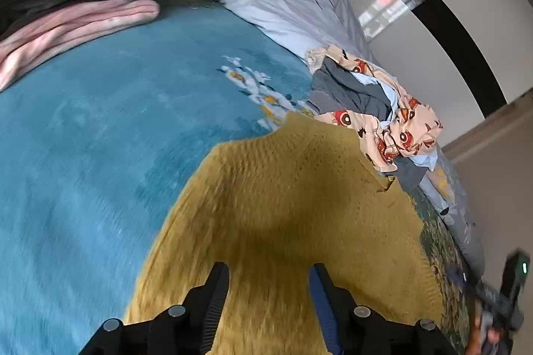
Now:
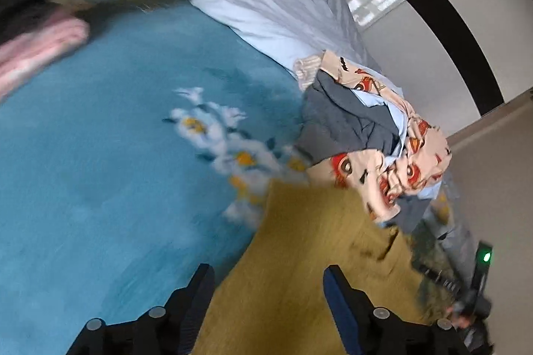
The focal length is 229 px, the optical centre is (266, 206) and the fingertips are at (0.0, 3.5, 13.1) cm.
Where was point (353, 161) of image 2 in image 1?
[351, 117]
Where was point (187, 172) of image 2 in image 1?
[233, 96]
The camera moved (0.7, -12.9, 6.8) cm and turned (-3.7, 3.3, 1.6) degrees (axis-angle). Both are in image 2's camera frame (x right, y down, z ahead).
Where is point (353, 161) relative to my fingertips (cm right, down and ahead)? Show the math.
Same point in image 1: (351, 117)
Lens distortion: too large to triangulate
Depth: about 31.0 cm
Right of the camera: about 12.6 cm
Down from the camera: about -6.5 cm
Offset = (right, down, depth) - fingertips = (12.6, -6.5, 31.0) - (0.0, 3.5, 13.1) = (12.6, -10.0, 17.9) cm
If I closed now, would that point be between the fingertips? no
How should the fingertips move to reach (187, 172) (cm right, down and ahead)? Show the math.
Same point in image 1: (233, 96)
Lens distortion: too large to triangulate
Depth: about 19.0 cm
Right of the camera: about -6.8 cm
Down from the camera: about -3.0 cm
Offset = (right, down, depth) - fingertips = (-6.8, -3.0, 19.0) - (0.0, 3.5, 13.1) = (-6.8, -6.5, 5.9) cm
If I closed now, would that point be between the fingertips? no
